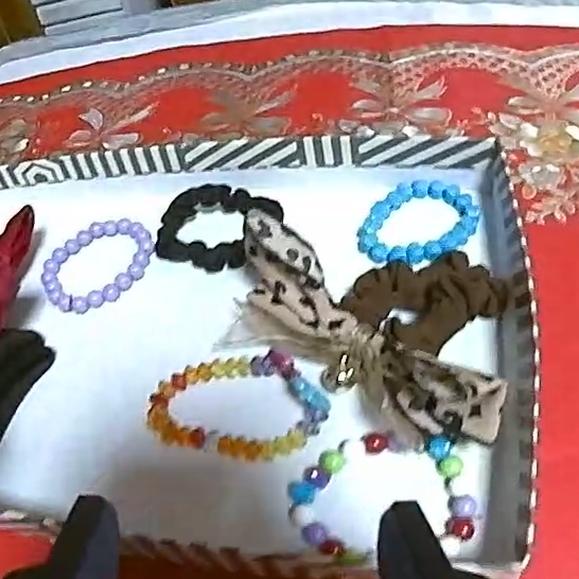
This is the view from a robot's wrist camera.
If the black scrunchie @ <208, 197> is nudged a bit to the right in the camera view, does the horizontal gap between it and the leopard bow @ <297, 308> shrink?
yes
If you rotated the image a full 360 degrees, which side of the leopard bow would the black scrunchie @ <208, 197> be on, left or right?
left
